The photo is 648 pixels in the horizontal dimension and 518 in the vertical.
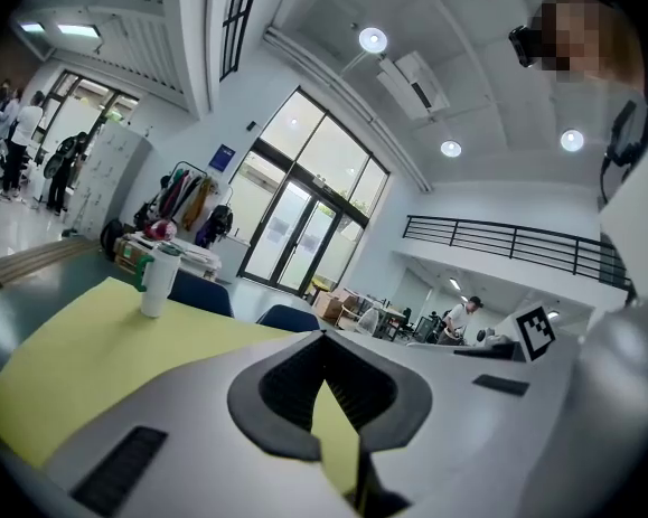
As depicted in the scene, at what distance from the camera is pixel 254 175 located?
3103 mm

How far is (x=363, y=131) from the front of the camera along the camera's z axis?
372.7cm

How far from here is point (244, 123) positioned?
2472 millimetres

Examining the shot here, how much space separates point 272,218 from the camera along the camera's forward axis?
3.506 metres

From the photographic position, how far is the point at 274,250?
3.679 meters

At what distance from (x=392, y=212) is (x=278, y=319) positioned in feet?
16.052

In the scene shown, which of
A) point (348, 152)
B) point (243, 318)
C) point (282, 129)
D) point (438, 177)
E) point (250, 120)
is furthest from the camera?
point (438, 177)

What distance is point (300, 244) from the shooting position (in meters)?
3.936

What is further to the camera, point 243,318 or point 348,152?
point 348,152

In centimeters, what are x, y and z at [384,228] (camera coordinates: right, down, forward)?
(177.3, -87.6, 476.9)

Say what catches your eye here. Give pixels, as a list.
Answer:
- tabletop (73, 356)

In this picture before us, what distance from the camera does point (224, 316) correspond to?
2.132 feet

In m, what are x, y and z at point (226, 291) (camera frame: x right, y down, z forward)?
(-0.446, 0.154, 0.712)

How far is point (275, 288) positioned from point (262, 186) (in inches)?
90.24

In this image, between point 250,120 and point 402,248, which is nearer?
point 250,120

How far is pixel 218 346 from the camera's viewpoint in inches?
18.70

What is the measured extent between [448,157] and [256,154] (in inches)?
210.67

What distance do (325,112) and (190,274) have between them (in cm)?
474.3
